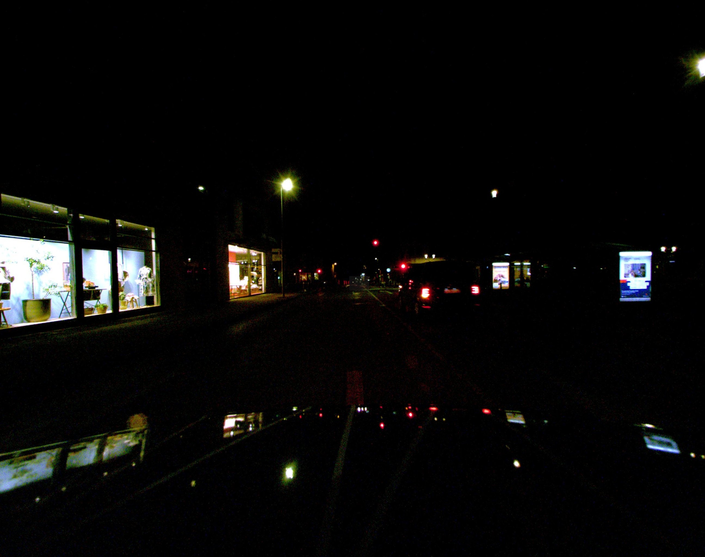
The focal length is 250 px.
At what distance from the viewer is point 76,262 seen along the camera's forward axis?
7.28m

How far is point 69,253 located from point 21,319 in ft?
6.66

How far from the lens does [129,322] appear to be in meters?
8.79

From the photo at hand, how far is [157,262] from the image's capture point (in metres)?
10.2

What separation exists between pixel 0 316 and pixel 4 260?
5.59 feet

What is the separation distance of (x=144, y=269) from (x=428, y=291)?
12012 millimetres

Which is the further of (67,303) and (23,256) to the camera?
(67,303)

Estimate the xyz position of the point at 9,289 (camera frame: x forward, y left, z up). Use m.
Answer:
(6.45, 8.97, -0.22)

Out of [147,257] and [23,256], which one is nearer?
[23,256]

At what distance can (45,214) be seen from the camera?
7576 millimetres

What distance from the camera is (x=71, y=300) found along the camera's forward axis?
7272mm

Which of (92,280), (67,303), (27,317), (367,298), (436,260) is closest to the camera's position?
(27,317)

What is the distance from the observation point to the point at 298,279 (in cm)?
5324

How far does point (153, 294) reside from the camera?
10.2 m

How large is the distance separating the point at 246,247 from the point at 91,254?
31.5 feet

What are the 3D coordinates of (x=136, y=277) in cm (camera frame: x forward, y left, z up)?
(993, 870, 14)

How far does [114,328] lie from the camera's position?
7775mm

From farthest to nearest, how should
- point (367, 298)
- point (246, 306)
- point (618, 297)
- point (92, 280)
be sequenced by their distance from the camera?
point (367, 298) > point (246, 306) > point (618, 297) > point (92, 280)

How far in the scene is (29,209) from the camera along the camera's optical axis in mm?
6843

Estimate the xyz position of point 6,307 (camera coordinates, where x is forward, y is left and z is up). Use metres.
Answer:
(6.49, 9.10, -0.68)

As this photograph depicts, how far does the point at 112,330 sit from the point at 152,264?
4.75 metres

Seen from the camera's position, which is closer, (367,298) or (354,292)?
(367,298)

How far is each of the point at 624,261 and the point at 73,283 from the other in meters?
18.5
